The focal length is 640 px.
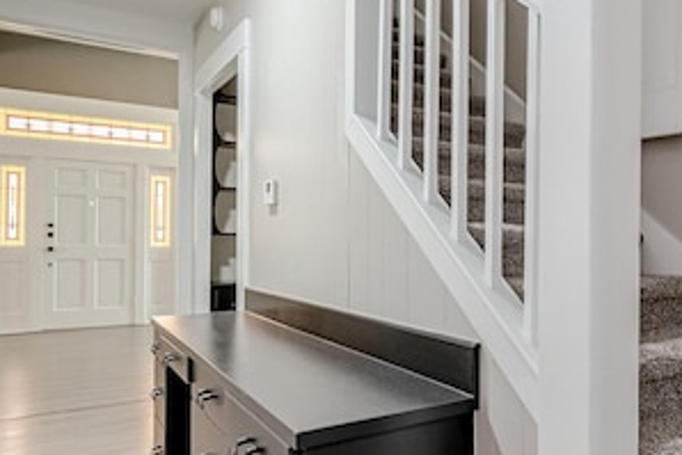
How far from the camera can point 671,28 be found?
72.2 inches

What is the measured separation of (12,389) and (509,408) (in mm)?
4327

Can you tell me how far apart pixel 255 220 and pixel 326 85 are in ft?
3.53

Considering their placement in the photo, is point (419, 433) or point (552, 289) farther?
point (419, 433)

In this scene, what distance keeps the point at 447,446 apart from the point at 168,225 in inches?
278

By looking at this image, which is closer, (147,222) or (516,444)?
(516,444)

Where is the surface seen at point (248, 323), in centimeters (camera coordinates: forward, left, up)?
(294, 37, -42)

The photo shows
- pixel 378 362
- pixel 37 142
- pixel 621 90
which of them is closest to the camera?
pixel 621 90

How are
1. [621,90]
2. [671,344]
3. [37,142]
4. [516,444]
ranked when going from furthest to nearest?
[37,142], [671,344], [516,444], [621,90]

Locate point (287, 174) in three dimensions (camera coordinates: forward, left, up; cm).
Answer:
(284, 20, 22)

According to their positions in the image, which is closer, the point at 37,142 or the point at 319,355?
the point at 319,355

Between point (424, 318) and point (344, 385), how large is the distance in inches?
10.3

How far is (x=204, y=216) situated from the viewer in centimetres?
449

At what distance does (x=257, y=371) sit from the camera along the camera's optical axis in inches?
71.6

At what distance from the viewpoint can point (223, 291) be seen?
15.0 feet

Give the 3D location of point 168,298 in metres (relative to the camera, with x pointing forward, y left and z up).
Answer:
(8.07, 1.89, -0.83)

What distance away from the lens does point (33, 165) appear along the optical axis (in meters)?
7.41

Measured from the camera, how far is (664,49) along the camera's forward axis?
1874 millimetres

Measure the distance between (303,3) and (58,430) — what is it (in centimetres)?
260

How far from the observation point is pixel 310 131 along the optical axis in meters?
2.59

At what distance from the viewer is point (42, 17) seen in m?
4.22

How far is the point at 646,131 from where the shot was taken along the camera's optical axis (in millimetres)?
1956

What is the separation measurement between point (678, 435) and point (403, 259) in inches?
33.1
